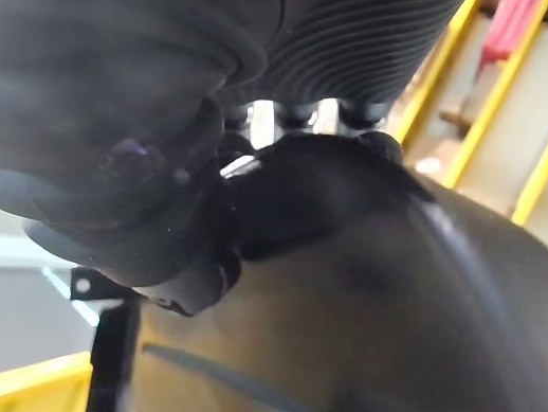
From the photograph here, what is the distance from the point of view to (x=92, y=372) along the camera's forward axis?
12.2 centimetres

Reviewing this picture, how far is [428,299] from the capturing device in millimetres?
79

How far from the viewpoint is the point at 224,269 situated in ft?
0.290

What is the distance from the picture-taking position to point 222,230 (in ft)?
0.286

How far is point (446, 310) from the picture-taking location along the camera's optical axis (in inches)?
3.00

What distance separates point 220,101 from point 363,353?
0.078 m

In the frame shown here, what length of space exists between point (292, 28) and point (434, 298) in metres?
0.068

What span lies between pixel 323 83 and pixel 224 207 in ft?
0.139

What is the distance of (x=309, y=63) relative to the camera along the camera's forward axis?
80 mm

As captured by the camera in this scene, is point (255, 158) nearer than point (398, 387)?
No

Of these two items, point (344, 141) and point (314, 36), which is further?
point (344, 141)

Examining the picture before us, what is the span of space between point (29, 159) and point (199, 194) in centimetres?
3.4

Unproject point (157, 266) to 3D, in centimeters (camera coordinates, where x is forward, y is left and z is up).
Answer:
(7.0, 2.7, -1.4)

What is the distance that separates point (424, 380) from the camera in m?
0.072

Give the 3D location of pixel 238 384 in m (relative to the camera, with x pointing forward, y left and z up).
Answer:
(0.087, 0.010, -0.050)

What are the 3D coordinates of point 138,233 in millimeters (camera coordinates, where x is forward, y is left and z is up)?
(62, 27, -6)

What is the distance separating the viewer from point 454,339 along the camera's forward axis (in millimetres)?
73

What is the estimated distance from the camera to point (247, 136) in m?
0.126

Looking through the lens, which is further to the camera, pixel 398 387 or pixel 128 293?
pixel 128 293

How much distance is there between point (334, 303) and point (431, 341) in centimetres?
2.3

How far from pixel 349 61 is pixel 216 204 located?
4.7cm
